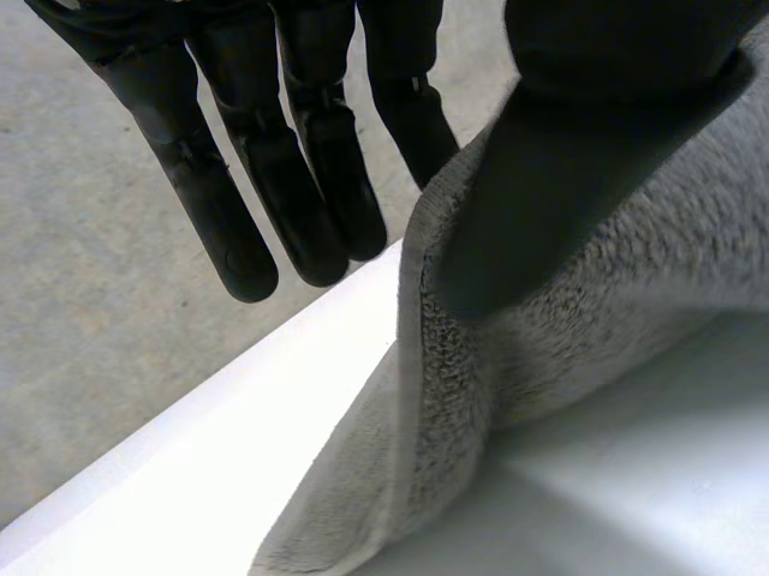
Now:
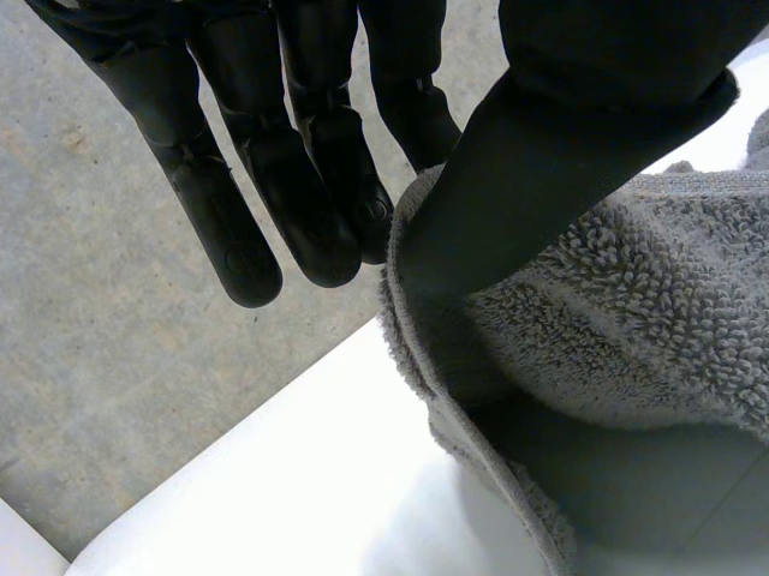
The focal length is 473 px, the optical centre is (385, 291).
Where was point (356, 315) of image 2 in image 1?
[290, 302]
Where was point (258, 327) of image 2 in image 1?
[187, 312]
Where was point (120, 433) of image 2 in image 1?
[33, 421]
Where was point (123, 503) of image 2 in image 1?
[34, 494]
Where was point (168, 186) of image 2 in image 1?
[90, 162]
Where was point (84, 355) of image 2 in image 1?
out of view
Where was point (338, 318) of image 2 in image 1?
[271, 305]
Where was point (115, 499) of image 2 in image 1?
[26, 490]
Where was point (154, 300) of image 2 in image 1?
[73, 282]
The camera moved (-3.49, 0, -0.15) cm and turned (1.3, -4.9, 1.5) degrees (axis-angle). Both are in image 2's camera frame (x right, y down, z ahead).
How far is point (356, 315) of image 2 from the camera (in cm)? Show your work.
Match in image 1: (290, 302)
Lens distortion: small
Corrected for the turn = (290, 302) rotated by (-1.3, 4.9, -1.5) degrees = (332, 314)
Parallax in x = 332 - 356 = -24 px
Pixels from centre = 332 - 385 = -53 px
Depth = (focal length * move right - pixels from centre * move ahead) / parallax = (473 * (-3.49) - (-53) * (-0.15)) / (-24) = (-1650.77 - 7.95) / (-24) = -1658.72 / (-24) = 69.1 cm
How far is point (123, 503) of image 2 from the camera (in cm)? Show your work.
Match in image 1: (34, 494)
Lens distortion: small
Corrected for the turn = (34, 494) rotated by (-1.3, 4.9, -1.5) degrees = (95, 503)
Parallax in x = 95 - 123 = -28 px
Pixels from centre = 95 - 385 = -290 px
Depth = (focal length * move right - pixels from centre * move ahead) / parallax = (473 * (-3.49) - (-290) * (-0.15)) / (-28) = (-1650.77 - 43.5) / (-28) = -1694.27 / (-28) = 60.5 cm
